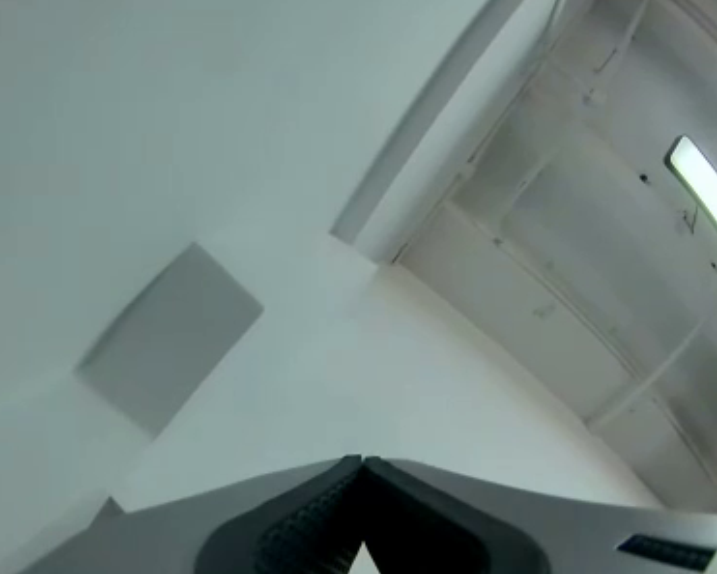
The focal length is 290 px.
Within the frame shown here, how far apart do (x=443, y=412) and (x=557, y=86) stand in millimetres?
1885

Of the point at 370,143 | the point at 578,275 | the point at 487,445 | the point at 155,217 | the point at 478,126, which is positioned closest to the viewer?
the point at 155,217

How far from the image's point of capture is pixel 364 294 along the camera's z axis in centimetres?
111.3

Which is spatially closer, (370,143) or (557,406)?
(370,143)

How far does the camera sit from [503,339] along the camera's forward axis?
1.680 metres

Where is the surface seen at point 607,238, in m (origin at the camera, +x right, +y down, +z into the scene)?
(1.518, -0.325, 1.470)

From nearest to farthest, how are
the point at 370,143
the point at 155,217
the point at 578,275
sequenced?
the point at 155,217
the point at 370,143
the point at 578,275

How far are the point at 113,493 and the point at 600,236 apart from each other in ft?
7.338

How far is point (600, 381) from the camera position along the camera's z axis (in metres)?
1.498

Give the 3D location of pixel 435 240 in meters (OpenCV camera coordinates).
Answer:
(0.463, -0.283, 1.721)

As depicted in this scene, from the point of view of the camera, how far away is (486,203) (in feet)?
5.454

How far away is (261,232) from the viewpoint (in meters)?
0.524

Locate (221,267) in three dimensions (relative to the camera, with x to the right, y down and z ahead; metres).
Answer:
(-0.180, -0.027, 0.364)

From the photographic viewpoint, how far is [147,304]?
330 mm

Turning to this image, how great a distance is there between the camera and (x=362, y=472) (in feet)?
0.303

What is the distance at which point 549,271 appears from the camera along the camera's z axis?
163.9 cm

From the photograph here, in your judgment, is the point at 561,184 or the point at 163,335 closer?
the point at 163,335

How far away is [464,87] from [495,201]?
3.512 ft

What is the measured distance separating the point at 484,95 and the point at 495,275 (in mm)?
996

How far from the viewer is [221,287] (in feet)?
1.157

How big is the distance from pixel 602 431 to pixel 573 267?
116.4 cm

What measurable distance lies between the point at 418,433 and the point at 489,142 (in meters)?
1.596

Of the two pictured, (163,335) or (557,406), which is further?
(557,406)
